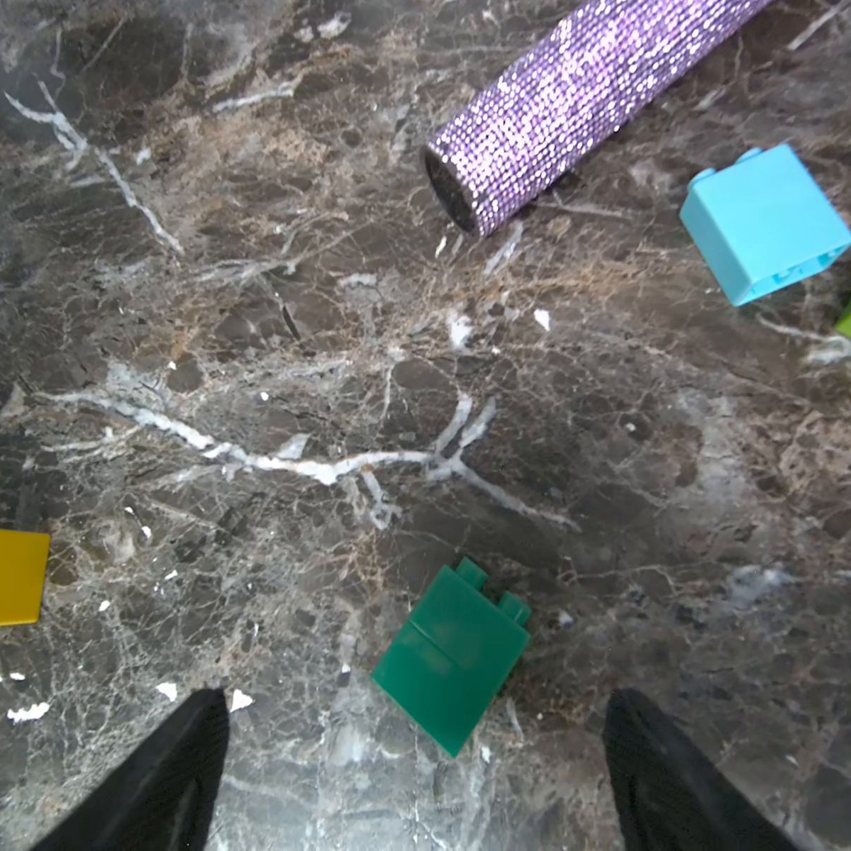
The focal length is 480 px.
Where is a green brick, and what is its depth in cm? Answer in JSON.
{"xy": [449, 660], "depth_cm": 14.0}
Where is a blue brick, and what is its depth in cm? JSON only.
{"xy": [766, 225], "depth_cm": 15.2}
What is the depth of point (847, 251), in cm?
16.1
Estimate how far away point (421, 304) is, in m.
0.187
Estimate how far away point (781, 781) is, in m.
0.131
